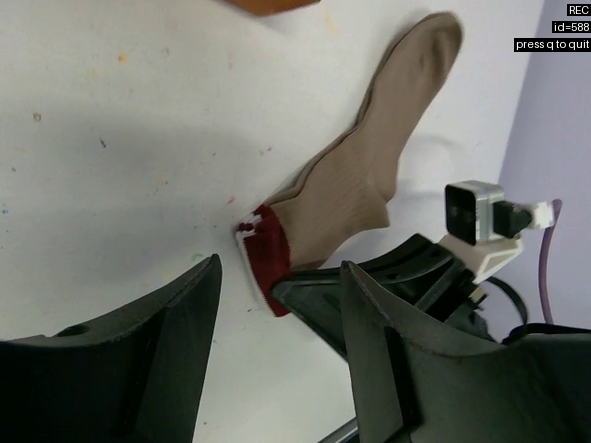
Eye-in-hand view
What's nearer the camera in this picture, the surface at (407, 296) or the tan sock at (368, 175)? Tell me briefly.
The surface at (407, 296) is closer to the camera.

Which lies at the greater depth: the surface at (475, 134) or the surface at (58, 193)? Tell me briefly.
Probably the surface at (475, 134).

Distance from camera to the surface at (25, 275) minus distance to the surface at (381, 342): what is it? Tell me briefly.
Looks like 0.072 m.

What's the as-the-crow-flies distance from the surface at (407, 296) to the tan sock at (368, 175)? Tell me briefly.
approx 0.112 m

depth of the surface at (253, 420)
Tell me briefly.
0.286 m or so.

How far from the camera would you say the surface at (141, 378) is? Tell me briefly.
0.073 m, roughly.

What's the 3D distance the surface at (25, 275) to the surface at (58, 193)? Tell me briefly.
Best guess: 0.038 m.

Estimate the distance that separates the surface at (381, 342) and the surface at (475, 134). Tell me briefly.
My estimate is 0.450 m.

